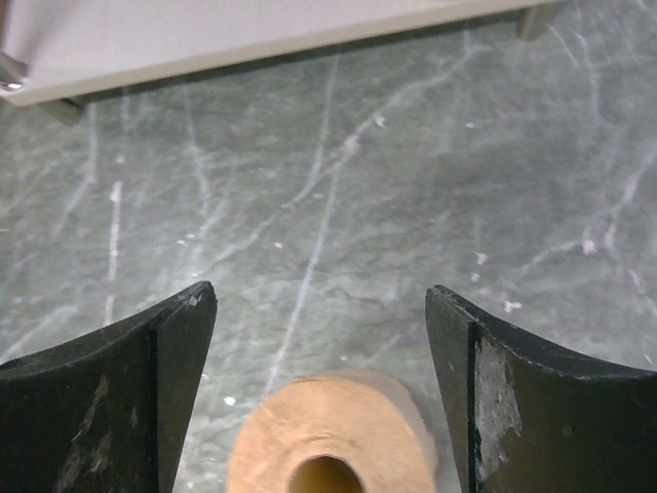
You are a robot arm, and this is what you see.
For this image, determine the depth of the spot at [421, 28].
about 37.4 centimeters
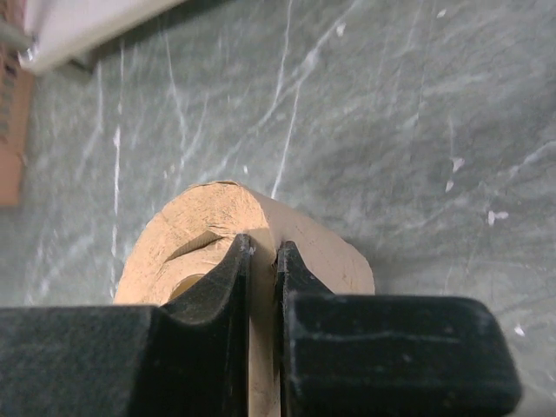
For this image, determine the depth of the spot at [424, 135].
about 23.9 centimeters
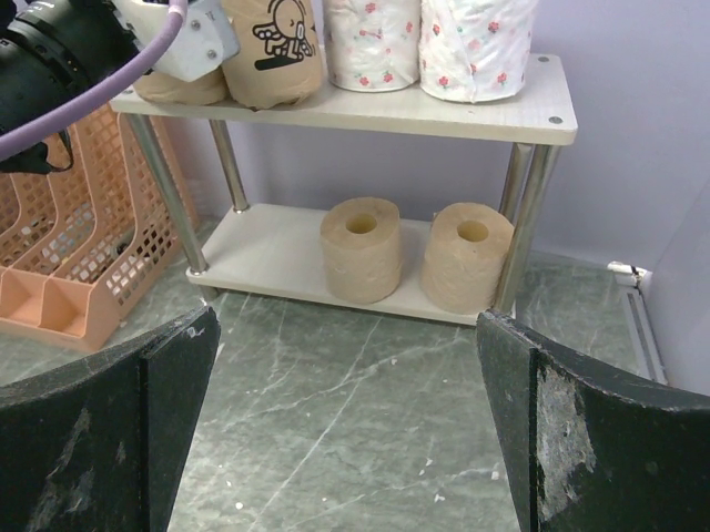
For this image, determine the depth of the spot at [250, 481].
about 51.6 centimeters
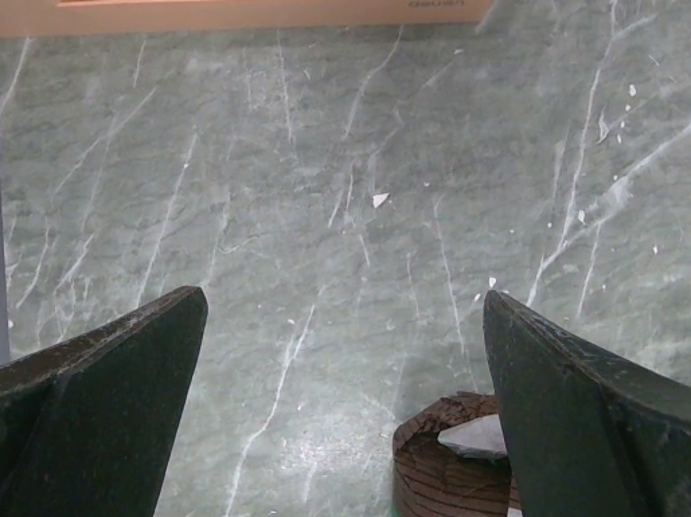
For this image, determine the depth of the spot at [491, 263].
about 32.0 centimeters
